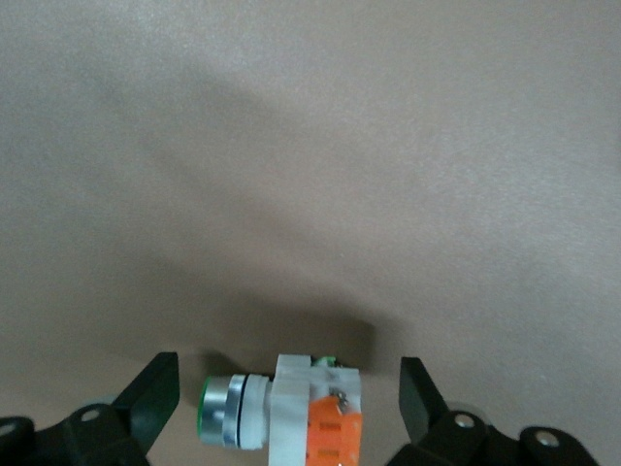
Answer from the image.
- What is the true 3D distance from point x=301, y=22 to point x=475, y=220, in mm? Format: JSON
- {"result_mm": 98}
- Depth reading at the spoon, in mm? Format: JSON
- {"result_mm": null}
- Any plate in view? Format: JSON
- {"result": false}
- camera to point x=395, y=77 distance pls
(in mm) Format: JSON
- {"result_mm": 136}
